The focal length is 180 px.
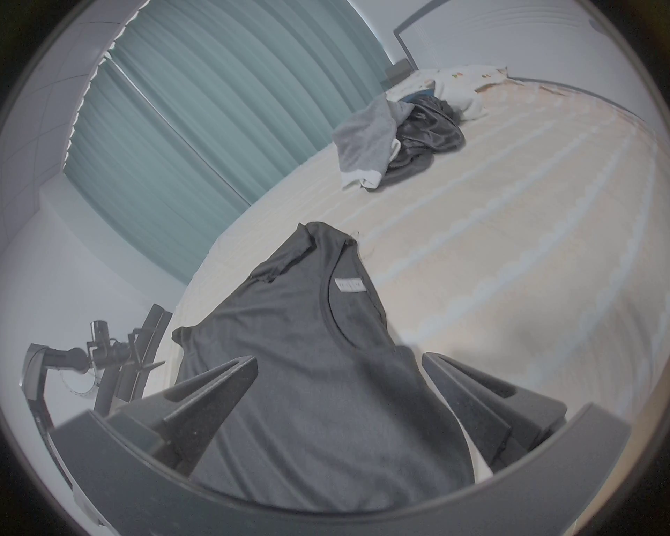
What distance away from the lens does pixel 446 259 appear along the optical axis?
0.562 ft

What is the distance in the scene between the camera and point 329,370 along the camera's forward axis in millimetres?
171

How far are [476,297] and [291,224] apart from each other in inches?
17.63

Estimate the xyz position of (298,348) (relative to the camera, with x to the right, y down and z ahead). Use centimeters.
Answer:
(-4.3, 9.7, 20.8)

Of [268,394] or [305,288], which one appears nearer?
[268,394]

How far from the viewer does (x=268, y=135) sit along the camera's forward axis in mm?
1156

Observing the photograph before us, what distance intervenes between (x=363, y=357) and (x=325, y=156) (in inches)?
37.84

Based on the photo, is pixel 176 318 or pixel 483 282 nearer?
pixel 483 282

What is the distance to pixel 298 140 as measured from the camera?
1.222 m

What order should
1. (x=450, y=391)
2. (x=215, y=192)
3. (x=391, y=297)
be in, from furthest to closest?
(x=215, y=192)
(x=391, y=297)
(x=450, y=391)

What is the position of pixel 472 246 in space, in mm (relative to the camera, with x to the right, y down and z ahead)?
(144, -23, 159)

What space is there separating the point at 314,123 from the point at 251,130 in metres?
0.485

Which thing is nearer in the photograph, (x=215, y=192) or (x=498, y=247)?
(x=498, y=247)

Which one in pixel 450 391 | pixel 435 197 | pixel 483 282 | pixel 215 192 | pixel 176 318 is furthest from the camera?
pixel 215 192

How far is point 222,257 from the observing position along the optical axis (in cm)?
79.7

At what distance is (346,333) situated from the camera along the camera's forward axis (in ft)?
0.614

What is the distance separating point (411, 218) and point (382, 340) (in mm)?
168

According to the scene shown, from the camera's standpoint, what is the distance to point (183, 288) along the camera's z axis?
206.1cm

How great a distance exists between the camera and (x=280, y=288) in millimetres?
306

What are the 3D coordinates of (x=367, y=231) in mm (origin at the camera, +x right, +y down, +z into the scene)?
(51, -57, 273)

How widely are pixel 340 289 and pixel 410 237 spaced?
0.362 feet

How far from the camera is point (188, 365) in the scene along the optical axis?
326 mm

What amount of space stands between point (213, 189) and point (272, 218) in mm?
1224
